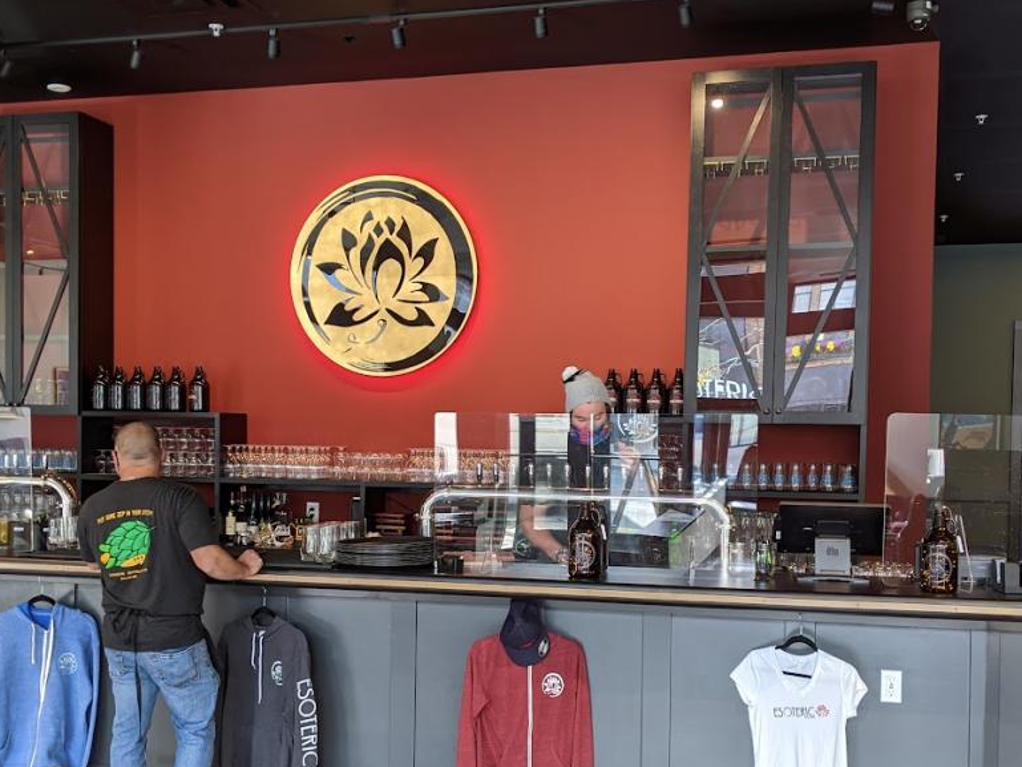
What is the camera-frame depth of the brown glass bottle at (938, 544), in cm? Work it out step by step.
Edges: (941, 505), (936, 594)
True span across the view ≈ 31.1 cm
Span in the image = √((941 − 936)² + (594 − 505)²) = 89 px
Focal length ≈ 1190 px
Distance from the camera = focal length × true span ÷ span in the image = 1190 × 31.1 ÷ 89 = 415.8 cm
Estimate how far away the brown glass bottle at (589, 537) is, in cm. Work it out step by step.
Edges: (586, 501), (586, 581)
True span across the view ≈ 29.1 cm
Span in the image = 581 − 501 = 80 px
Distance from the camera = focal length × true span ÷ span in the image = 1190 × 29.1 ÷ 80 = 432.9 cm
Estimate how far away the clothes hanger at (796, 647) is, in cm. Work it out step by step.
Edges: (798, 623), (798, 677)
True span across the view ≈ 18.7 cm
Span in the image = 677 − 623 = 54 px
Distance from the camera = focal length × true span ÷ span in the image = 1190 × 18.7 ÷ 54 = 412.1 cm
